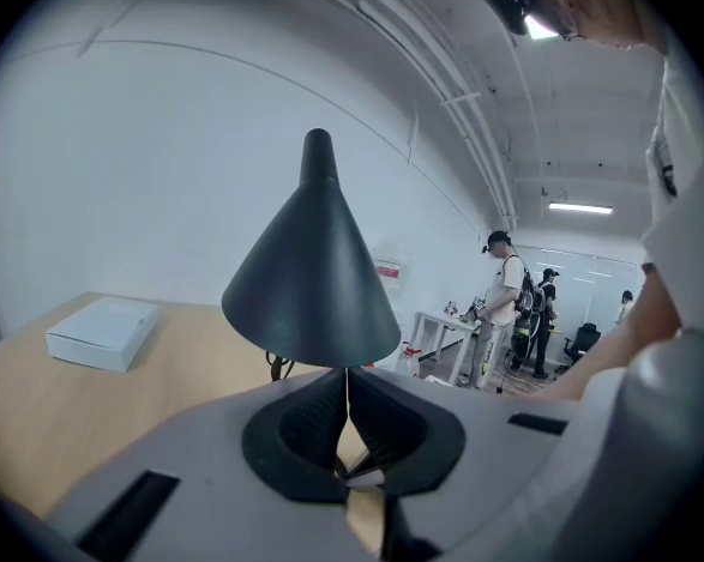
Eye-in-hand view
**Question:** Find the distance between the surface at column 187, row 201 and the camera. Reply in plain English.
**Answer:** From the lens, the surface at column 187, row 201 is about 0.60 m away.

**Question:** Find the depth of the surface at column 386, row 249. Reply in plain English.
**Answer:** Along the camera's viewing axis, the surface at column 386, row 249 is 1.25 m out.

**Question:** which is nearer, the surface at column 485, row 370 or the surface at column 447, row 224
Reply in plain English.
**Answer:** Comparing the surface at column 485, row 370 with the surface at column 447, row 224, the nearer to the camera is the surface at column 485, row 370.

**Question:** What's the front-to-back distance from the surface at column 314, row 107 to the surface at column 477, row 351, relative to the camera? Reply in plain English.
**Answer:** The depth of the surface at column 477, row 351 exceeds that of the surface at column 314, row 107 by 0.68 m.

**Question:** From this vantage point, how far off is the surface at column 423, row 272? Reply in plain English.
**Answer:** The camera sees the surface at column 423, row 272 at a depth of 1.89 m.

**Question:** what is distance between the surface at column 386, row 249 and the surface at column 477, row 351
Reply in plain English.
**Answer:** Taking depth into account, the surface at column 386, row 249 and the surface at column 477, row 351 are 1.36 m apart.

